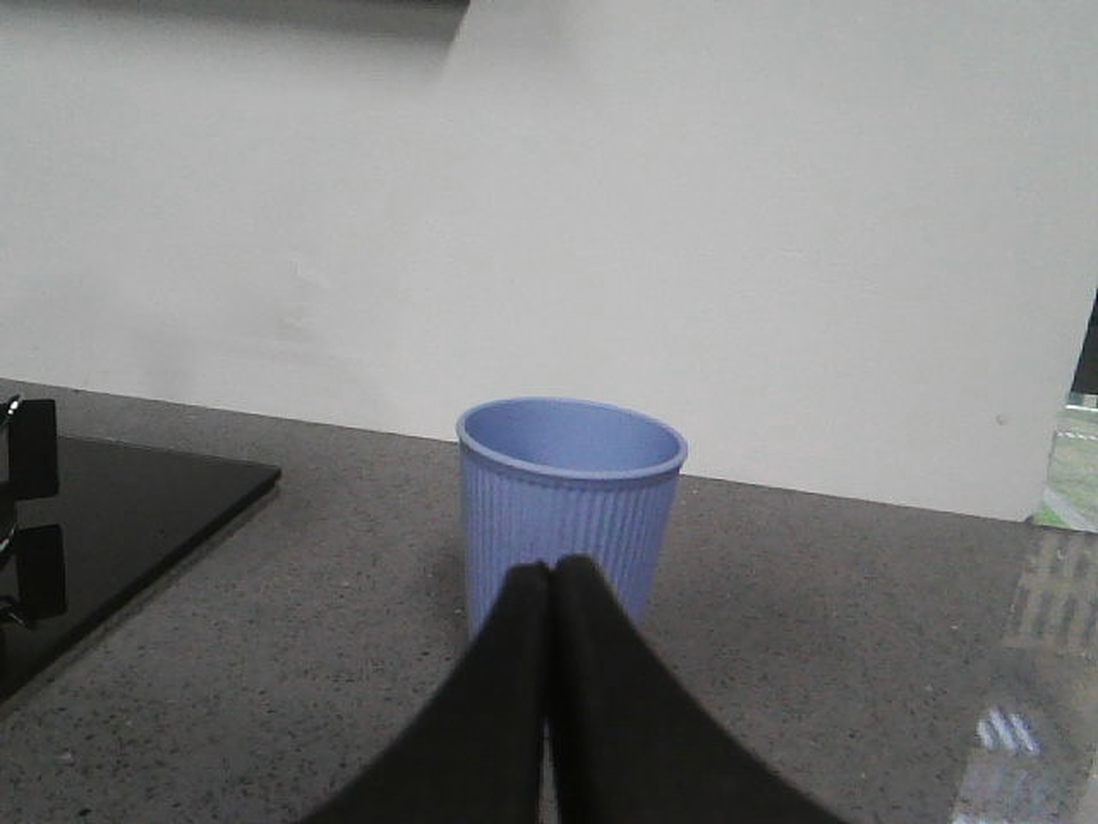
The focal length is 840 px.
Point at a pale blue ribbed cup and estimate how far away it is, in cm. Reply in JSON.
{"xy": [567, 476], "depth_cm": 25.8}
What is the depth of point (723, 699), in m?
0.334
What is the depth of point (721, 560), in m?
0.455
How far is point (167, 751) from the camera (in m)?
0.277
